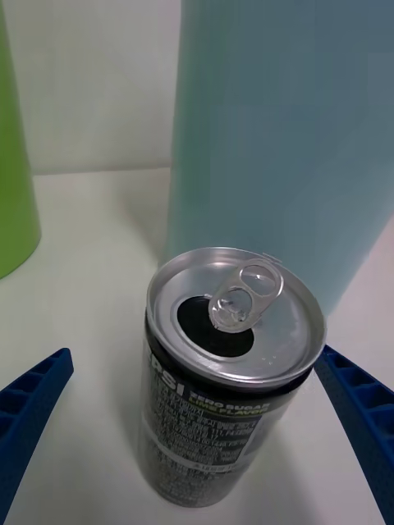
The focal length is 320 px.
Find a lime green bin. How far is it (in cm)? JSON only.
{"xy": [20, 226], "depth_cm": 23.1}
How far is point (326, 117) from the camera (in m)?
0.137
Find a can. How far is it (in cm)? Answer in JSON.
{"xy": [221, 350], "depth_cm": 8.4}
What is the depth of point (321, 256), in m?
0.186
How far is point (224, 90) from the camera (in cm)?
14.8
